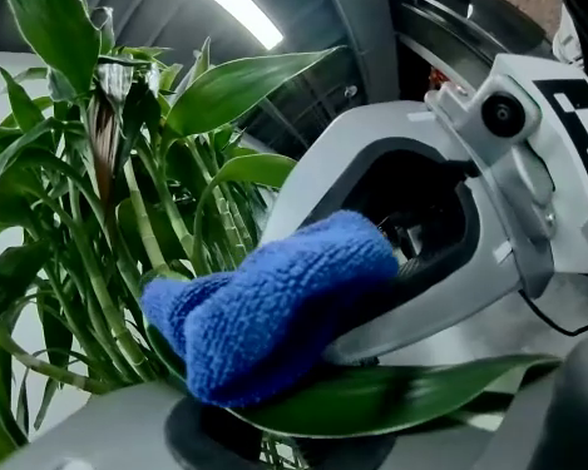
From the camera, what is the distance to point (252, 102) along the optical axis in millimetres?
164

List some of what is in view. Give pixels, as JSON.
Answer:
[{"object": "leaf", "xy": [409, 396]}]

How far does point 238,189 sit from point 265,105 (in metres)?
2.062

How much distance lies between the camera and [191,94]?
0.174 metres

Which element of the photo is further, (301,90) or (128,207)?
(301,90)

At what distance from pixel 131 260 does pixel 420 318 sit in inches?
7.78

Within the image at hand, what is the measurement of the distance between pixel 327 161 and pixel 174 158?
26.0 centimetres

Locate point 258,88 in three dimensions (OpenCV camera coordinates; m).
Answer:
(-0.028, -0.133, 0.150)

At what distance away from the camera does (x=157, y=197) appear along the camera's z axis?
0.613ft

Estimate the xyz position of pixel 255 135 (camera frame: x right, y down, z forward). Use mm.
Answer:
(-533, -1458, 2618)

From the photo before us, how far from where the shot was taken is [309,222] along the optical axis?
0.271 feet

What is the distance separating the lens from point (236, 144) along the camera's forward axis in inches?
19.76

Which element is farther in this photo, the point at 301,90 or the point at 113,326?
the point at 301,90

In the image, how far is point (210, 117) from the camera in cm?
19.2

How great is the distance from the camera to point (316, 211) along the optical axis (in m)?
0.084

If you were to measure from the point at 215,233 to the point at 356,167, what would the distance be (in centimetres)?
18.1

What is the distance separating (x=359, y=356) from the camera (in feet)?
0.225

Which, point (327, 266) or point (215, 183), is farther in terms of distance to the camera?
point (215, 183)
